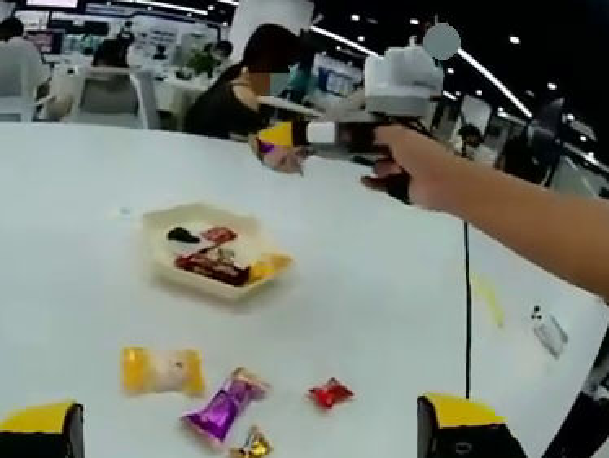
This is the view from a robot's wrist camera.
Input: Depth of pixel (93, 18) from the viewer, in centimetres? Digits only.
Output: 444
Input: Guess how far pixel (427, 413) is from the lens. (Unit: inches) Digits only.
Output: 4
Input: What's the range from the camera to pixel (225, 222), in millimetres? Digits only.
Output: 543
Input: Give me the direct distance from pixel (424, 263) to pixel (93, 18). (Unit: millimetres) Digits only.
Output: 6592
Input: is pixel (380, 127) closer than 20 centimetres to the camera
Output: No
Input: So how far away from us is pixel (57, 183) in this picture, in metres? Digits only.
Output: 0.51
